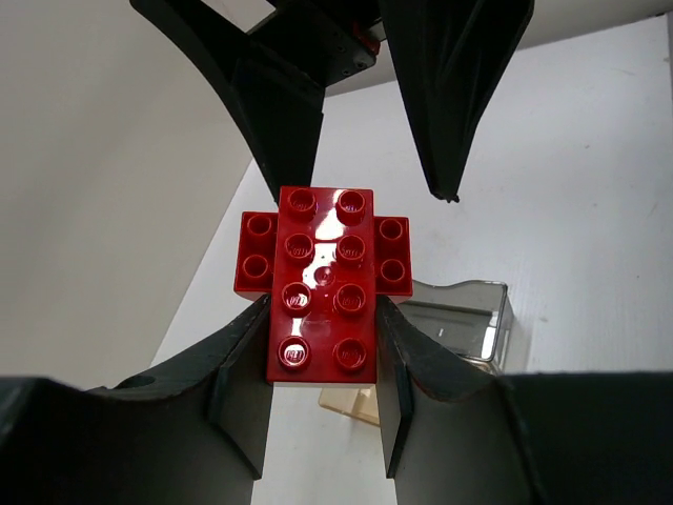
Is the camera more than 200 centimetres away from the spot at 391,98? No
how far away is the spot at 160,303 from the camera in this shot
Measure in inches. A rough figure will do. 27 inches
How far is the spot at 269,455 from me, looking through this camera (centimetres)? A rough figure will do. 49 centimetres
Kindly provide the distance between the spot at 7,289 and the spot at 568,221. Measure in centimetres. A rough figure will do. 68 centimetres
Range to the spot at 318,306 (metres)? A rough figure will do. 0.12 metres
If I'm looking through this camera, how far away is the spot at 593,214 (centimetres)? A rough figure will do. 46 centimetres
